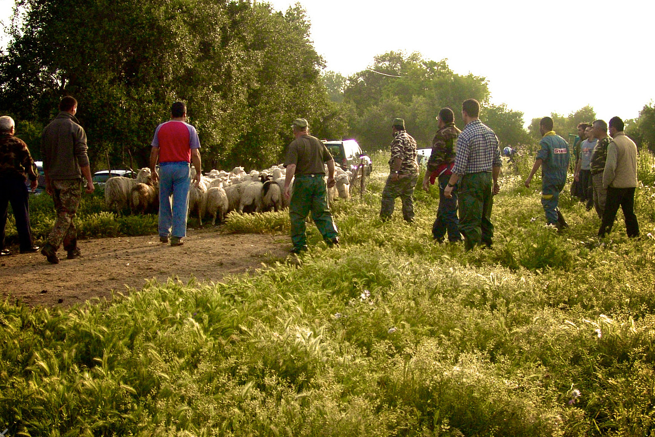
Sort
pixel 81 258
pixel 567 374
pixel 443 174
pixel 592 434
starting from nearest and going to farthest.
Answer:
pixel 592 434 < pixel 567 374 < pixel 81 258 < pixel 443 174

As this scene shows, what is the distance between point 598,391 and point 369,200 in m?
9.24

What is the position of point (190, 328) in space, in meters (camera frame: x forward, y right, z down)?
(4.28, -1.13, 0.91)

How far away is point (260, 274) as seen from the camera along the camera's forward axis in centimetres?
628

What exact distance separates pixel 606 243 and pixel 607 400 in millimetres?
5023

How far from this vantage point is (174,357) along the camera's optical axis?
381cm

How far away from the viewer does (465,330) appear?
14.6 feet

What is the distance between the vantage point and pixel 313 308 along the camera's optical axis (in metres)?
5.01

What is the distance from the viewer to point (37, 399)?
3229mm

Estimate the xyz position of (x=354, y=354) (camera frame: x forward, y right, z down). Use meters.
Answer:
(4.02, 0.20, 1.05)

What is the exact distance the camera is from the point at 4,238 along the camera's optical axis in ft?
25.9

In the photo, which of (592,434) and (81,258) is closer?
(592,434)

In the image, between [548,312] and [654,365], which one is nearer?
[654,365]

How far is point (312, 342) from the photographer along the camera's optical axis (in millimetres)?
4012

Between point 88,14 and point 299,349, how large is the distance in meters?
15.5

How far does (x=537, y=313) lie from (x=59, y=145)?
6384 mm

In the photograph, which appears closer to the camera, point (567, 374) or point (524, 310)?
point (567, 374)

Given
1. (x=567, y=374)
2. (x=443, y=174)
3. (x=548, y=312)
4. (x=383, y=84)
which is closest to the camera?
(x=567, y=374)

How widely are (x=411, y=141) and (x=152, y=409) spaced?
7.62 metres

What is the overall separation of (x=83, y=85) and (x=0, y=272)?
1132 cm

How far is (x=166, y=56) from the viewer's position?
1698cm

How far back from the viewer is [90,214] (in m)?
11.4

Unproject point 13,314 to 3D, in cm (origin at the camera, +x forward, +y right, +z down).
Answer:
(451, -277, 85)
